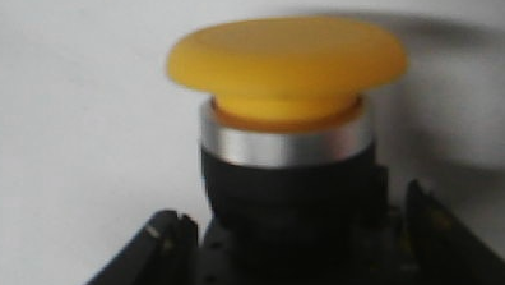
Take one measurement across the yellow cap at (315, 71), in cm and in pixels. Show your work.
True size: about 4.0 cm
Endpoints: (170, 76), (404, 68)
Size in pixels = sqrt((404 - 170)^2 + (76 - 68)^2) = 234 px
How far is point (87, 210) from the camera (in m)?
0.163
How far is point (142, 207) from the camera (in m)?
0.157
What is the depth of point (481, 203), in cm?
12.8
